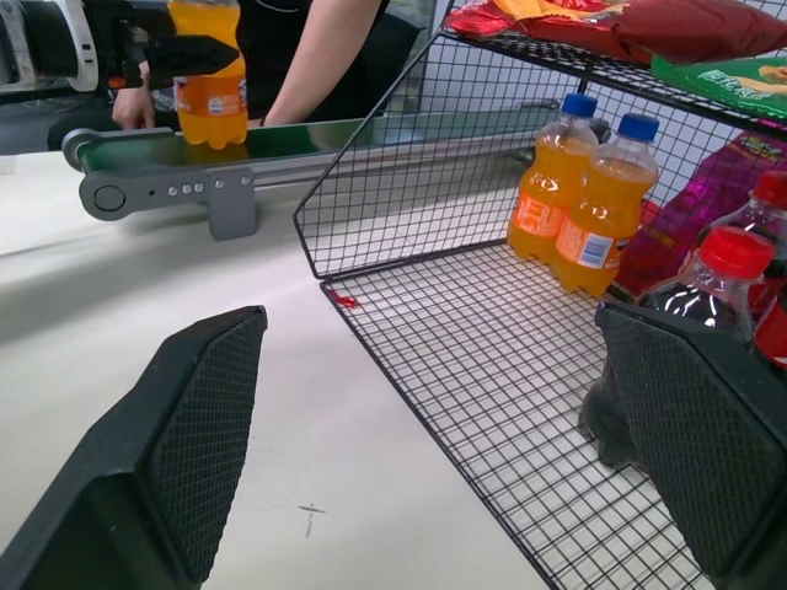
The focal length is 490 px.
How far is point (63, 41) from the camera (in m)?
0.322
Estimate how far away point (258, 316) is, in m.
0.098
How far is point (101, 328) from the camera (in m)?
0.345
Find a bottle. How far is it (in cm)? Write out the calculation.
Location: (603, 221)
Endpoints: (571, 290), (648, 117)
Span in the image = sqrt((648 - 571)**2 + (290 - 117)**2) = 189 px
Physical span ~ 15.4 cm
Distance = focal length * physical span / span in the image = 490 * 15.4 / 189 = 39.9 cm
